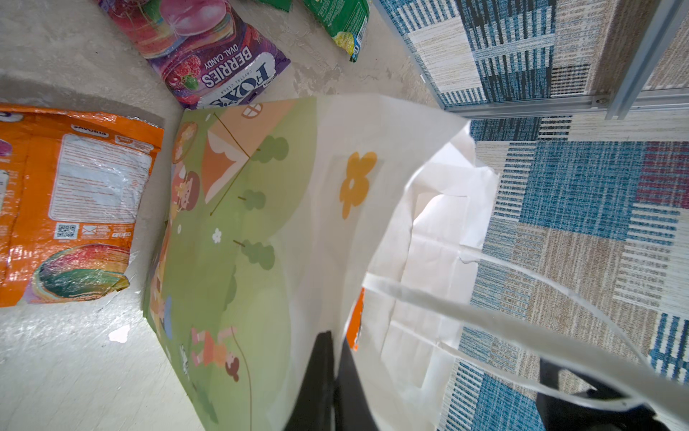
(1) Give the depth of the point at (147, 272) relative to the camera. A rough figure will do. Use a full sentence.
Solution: The distance from the camera to the point at (147, 272) is 255 mm.
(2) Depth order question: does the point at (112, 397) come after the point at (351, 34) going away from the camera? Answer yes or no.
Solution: No.
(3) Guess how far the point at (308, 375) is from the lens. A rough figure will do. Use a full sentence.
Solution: The distance from the camera to the point at (308, 375) comes out to 70 mm.
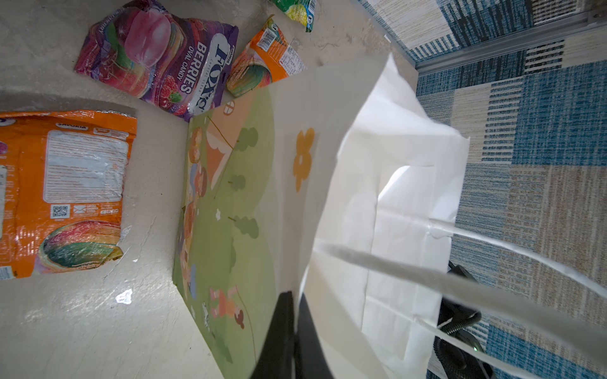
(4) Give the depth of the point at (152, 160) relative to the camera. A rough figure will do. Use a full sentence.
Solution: The distance from the camera to the point at (152, 160) is 262 mm.
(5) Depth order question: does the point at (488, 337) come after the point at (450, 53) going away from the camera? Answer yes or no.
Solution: No.
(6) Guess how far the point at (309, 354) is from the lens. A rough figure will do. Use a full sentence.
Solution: The distance from the camera to the point at (309, 354) comes out to 61 mm.
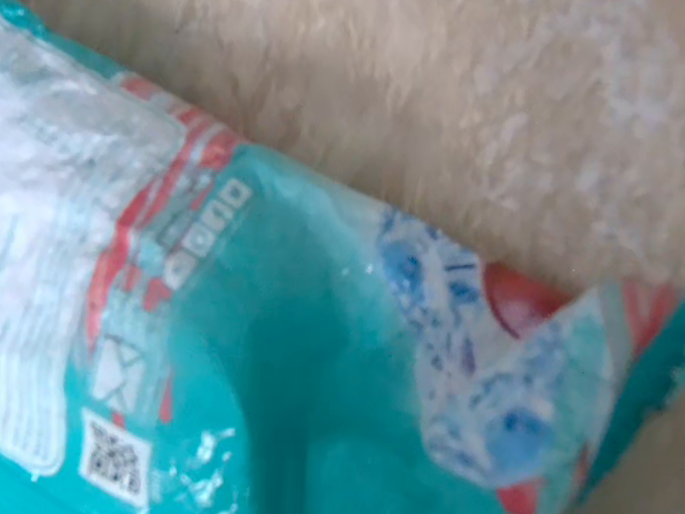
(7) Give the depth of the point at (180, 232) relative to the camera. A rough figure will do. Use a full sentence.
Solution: The distance from the camera to the point at (180, 232) is 88 mm.
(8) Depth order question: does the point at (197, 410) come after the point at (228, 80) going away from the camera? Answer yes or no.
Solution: No.
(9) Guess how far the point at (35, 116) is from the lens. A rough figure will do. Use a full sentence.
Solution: The distance from the camera to the point at (35, 116) comes out to 105 mm.
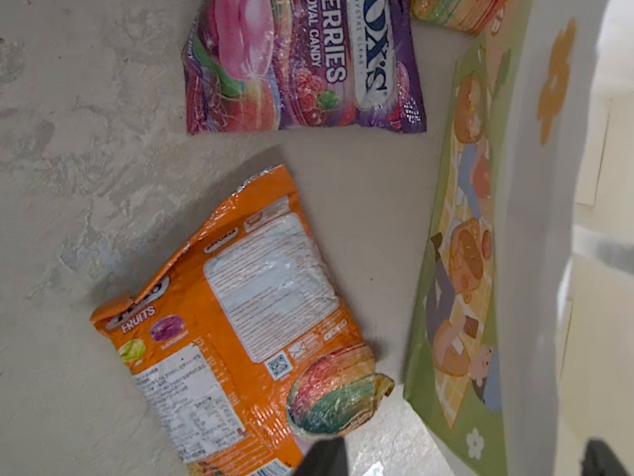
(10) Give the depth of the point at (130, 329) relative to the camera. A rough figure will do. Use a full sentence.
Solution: The distance from the camera to the point at (130, 329) is 336 mm.
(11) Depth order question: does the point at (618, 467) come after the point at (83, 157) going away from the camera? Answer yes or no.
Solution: No.
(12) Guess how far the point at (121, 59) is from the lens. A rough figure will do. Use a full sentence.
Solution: The distance from the camera to the point at (121, 59) comes out to 348 mm.
